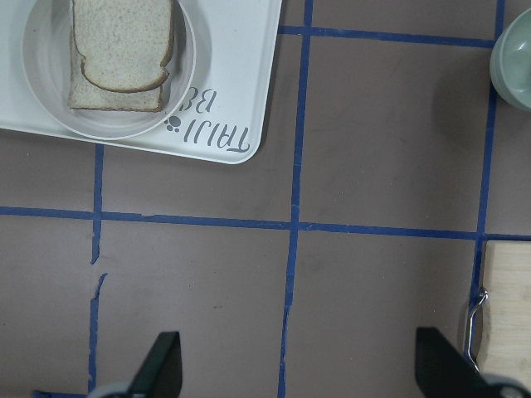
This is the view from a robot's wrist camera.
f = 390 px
[request] From the end effector's own viewpoint, up or down to point at the bread @ <122, 36>?
[reply] up
[request] To get my fingers lined up with the bread @ <122, 36>, which way and how far do I move sideways?
[reply] left 171 millimetres
[request] How far must you still advance to be level with the bread @ <122, 36>?
[reply] 284 millimetres
